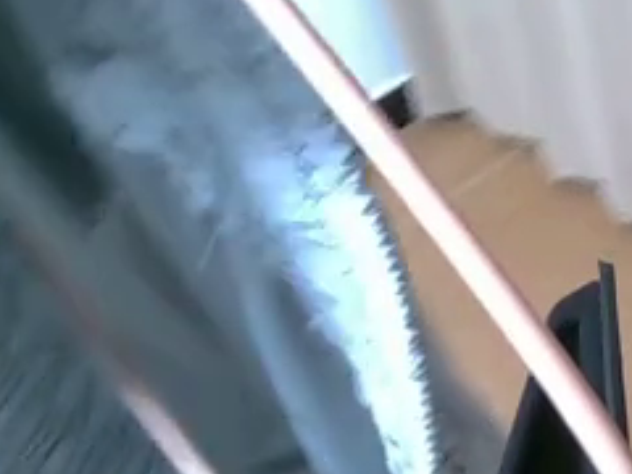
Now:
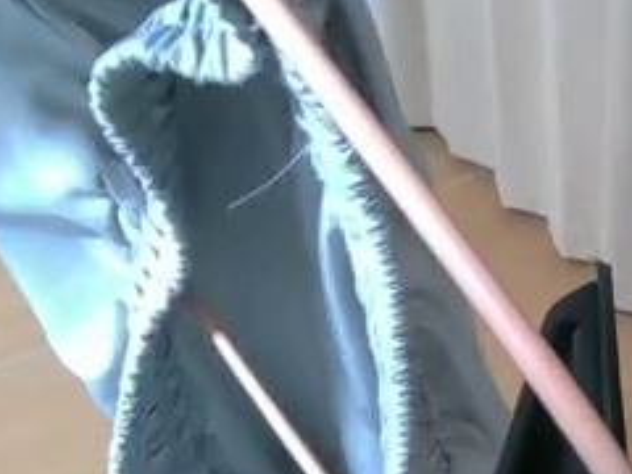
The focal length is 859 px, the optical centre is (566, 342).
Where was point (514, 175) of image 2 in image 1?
[564, 141]
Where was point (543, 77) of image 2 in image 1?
[570, 43]
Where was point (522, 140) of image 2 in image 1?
[561, 113]
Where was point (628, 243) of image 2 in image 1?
out of view
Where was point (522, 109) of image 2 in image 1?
[555, 81]
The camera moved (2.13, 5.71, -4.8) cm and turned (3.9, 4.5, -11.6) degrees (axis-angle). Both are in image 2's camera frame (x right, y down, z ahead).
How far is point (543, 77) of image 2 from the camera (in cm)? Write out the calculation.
Same point in image 1: (570, 43)
Lens distortion: small
With the camera's turn undone = (570, 43) rotated by (-3.9, -4.5, 11.6) degrees = (557, 107)
Parallax in y = 107 - 77 = 30 px
Pixels from centre = 107 - 342 = -235 px
Depth = (focal length * move down - pixels from centre * move ahead) / parallax = (859 * 5.71 - (-235) * (-4.8)) / 30 = (4904.89 - 1128) / 30 = 3776.89 / 30 = 125.9 cm
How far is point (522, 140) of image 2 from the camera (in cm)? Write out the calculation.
Same point in image 1: (561, 113)
Lens distortion: small
With the camera's turn undone = (561, 113) rotated by (-3.9, -4.5, 11.6) degrees = (534, 171)
Parallax in y = 171 - 140 = 31 px
Pixels from centre = 171 - 342 = -171 px
Depth = (focal length * move down - pixels from centre * move ahead) / parallax = (859 * 5.71 - (-171) * (-4.8)) / 31 = (4904.89 - 820.8) / 31 = 4084.09 / 31 = 131.7 cm
